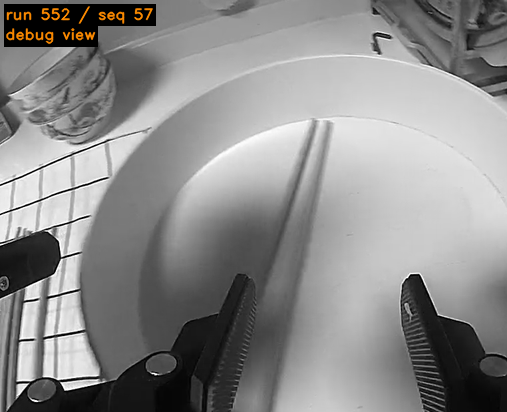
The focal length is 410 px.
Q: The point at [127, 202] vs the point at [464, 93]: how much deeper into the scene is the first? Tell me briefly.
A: Looks like 3.8cm.
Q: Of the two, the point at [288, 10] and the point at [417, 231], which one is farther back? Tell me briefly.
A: The farther one is the point at [288, 10].
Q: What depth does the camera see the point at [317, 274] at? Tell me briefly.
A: Depth: 25.1cm.
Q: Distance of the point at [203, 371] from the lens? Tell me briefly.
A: Approximately 7.9cm.
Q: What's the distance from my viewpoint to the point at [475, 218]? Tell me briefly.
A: Maybe 24.1cm.
